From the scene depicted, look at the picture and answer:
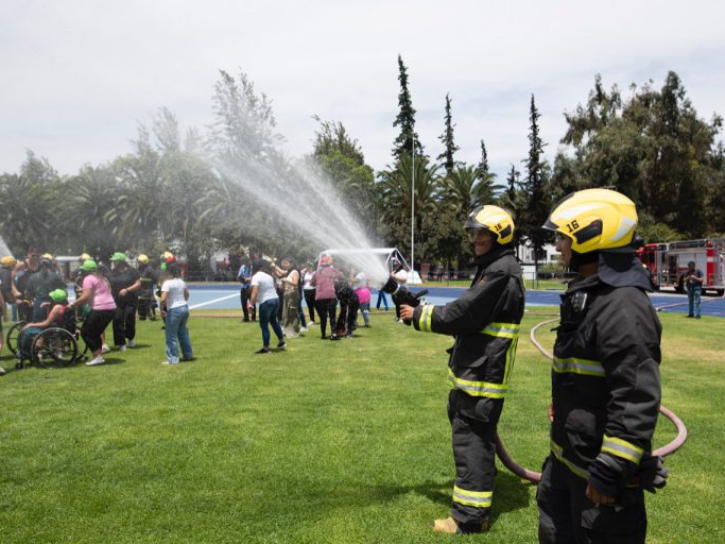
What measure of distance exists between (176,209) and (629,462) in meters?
58.5

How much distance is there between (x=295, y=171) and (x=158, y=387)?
25.0 metres

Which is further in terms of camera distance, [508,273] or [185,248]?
[185,248]

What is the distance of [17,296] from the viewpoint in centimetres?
1317

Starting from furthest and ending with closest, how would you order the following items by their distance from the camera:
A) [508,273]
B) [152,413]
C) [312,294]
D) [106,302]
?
[312,294]
[106,302]
[152,413]
[508,273]

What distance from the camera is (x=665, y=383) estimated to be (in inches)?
338

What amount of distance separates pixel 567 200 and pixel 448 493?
314 centimetres

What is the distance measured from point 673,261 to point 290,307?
91.5 ft

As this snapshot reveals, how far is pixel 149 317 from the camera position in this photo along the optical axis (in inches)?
749

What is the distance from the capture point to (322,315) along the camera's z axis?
13929mm

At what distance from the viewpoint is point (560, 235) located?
9.07 ft

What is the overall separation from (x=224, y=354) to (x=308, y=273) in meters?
5.34

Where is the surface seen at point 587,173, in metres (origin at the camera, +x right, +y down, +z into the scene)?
(19.72, -8.60, 44.25)

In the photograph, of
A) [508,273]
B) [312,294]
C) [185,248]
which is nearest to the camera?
[508,273]

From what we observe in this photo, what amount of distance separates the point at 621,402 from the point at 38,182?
75528 millimetres

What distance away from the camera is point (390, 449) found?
5.71m

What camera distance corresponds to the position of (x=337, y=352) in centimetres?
1205

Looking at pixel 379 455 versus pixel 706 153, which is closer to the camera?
pixel 379 455

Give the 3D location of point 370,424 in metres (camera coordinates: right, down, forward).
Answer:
(0.11, 1.96, 6.61)

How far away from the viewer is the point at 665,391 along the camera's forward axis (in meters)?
7.97

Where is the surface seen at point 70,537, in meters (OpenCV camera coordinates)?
(-2.27, 2.06, 4.07)

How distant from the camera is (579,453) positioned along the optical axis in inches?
99.9

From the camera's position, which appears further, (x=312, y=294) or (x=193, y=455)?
(x=312, y=294)
